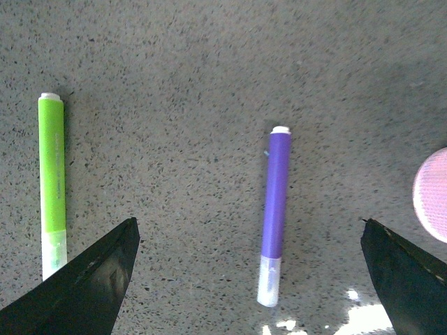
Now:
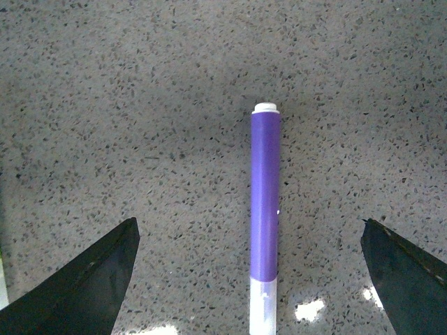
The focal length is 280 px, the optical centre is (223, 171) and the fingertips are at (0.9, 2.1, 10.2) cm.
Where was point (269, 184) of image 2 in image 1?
[280, 187]
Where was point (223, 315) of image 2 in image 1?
[237, 287]
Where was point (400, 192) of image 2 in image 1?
[373, 200]
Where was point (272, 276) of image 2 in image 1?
[278, 255]
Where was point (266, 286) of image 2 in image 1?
[274, 262]
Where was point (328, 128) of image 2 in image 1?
[324, 148]
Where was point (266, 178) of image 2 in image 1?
[278, 182]
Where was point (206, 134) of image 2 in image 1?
[235, 145]
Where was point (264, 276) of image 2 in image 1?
[272, 255]
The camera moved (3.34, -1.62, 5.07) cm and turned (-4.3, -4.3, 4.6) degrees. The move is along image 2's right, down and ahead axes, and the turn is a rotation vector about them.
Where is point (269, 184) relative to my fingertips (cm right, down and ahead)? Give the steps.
Match in image 1: (280, 187)
Lens distortion: small
Corrected for the turn = (280, 187) rotated by (4.3, 4.3, -4.6) degrees = (302, 161)
Shift in x = 302 - 269 = 33 px
Pixels from centre = 302 - 223 = 79 px
Depth = (focal length * move right - pixels from centre * move ahead) / shift = (280 * 3.34 - 79 * 5.07) / 33 = (935.2 - 400.53) / 33 = 534.67 / 33 = 16.2 cm
Right of the camera = (x - centre x) * depth / focal length = (269 - 223) * 16.2 / 280 = 2.7 cm
Down from the camera = (y - centre y) * depth / focal length = (184 - 171) * 16.2 / 280 = 0.8 cm
From the fingertips = (right, down, depth) - fingertips = (2.7, 0.8, 16.2) - (0.9, 2.1, 10.2) = (1.8, -1.3, 6.0) cm
Between the fingers? no
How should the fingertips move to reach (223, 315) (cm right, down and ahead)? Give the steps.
Match in image 1: (237, 287)
Lens distortion: small
Corrected for the turn = (237, 287) rotated by (4.3, 4.3, -4.6) degrees = (266, 262)
Shift in y = 262 - 315 = -53 px
Pixels from centre = 262 - 171 = 91 px
Depth = (focal length * move down - pixels from centre * move ahead) / shift = (280 * (-1.62) - 91 * 5.07) / (-53) = (-453.6 - 461.37) / (-53) = -914.97 / (-53) = 17.3 cm
Right of the camera = (x - centre x) * depth / focal length = (223 - 223) * 17.3 / 280 = 0.0 cm
Down from the camera = (y - centre y) * depth / focal length = (315 - 171) * 17.3 / 280 = 8.9 cm
From the fingertips = (right, down, depth) - fingertips = (0.0, 8.9, 17.3) - (0.9, 2.1, 10.2) = (-0.9, 6.8, 7.1) cm
Between the fingers? no
